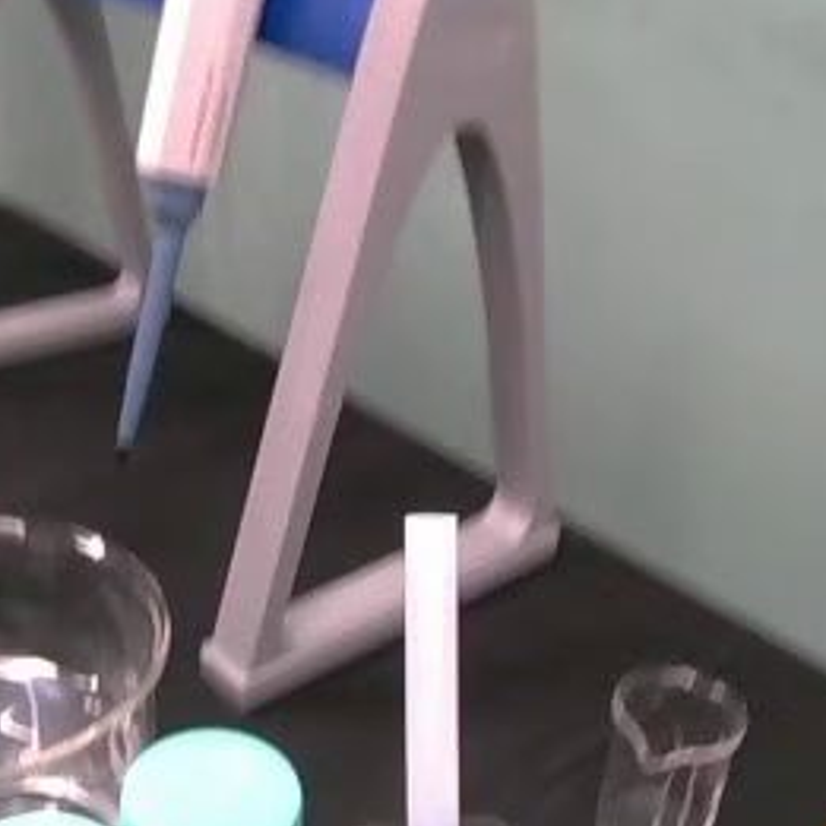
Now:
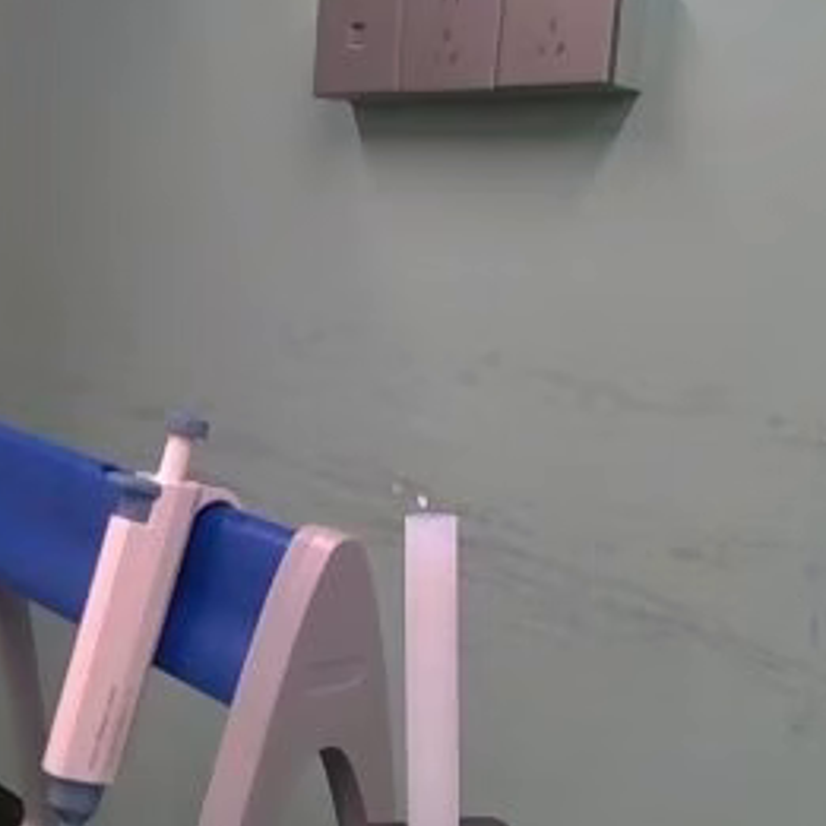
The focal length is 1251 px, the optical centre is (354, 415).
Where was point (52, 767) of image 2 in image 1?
[146, 165]
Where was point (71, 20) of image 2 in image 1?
out of view
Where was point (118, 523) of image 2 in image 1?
out of view
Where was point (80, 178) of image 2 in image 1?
out of view
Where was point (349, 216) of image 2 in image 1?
out of view
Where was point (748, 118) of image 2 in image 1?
out of view
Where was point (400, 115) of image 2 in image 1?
out of view
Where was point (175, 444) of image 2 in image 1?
out of view
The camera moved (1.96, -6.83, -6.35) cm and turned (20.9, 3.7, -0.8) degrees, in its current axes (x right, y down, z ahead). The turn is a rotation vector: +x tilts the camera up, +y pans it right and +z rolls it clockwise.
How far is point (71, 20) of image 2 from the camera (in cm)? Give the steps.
In image 1: out of view, so can't triangulate
Estimated depth ≈ 120.9 cm
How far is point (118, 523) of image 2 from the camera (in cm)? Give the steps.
In image 1: out of view, so can't triangulate
Estimated depth ≈ 48.2 cm
